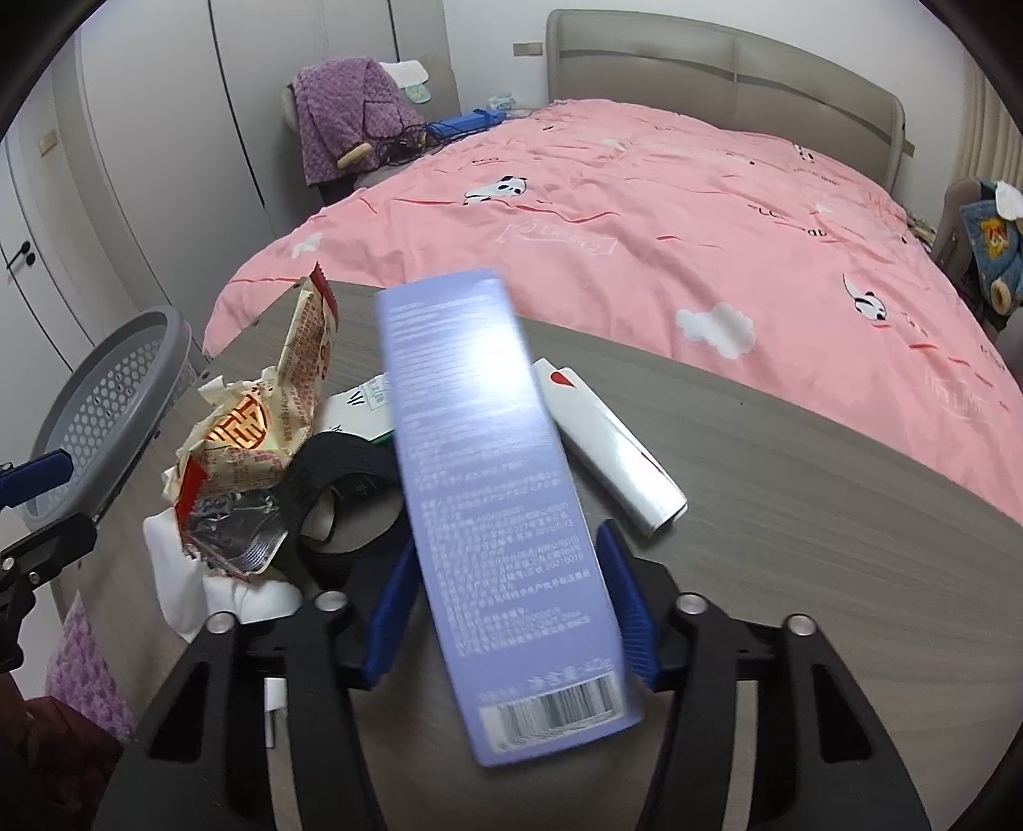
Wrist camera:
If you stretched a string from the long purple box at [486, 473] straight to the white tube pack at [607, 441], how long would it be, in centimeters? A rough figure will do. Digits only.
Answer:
6
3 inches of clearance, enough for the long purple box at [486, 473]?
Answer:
Yes
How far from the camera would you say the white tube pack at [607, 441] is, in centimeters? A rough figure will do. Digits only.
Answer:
15
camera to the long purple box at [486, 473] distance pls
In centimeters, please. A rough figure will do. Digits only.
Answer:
10
